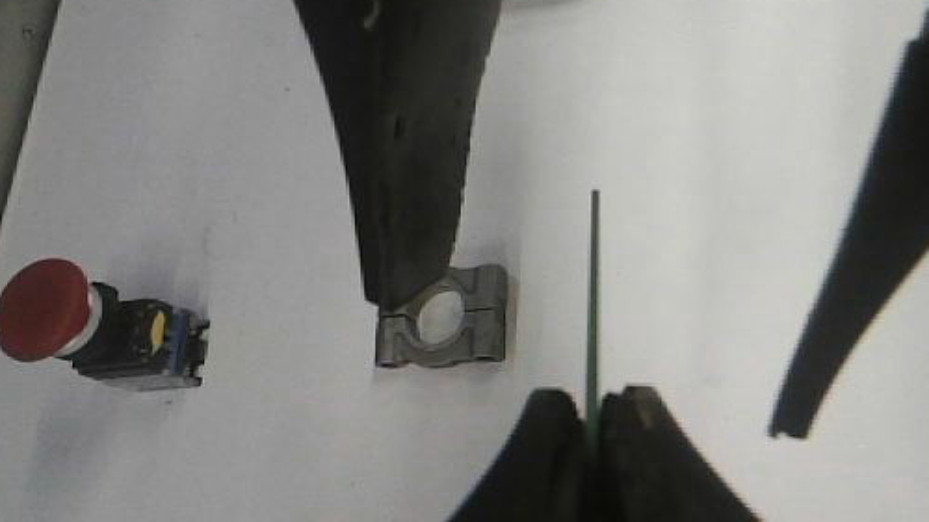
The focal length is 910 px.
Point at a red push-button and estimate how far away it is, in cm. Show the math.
Position in the image: (43, 311)
Endpoints: (4, 348), (81, 271)
Span in the image = √((81 − 4)² + (348 − 271)²) = 109 px
True span ≈ 3.8 cm
Distance from the camera = focal length × true span / span in the image = 910 × 3.8 / 109 = 31.7 cm
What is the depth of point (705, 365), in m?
0.336
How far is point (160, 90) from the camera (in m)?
0.459
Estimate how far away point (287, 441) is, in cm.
37.1
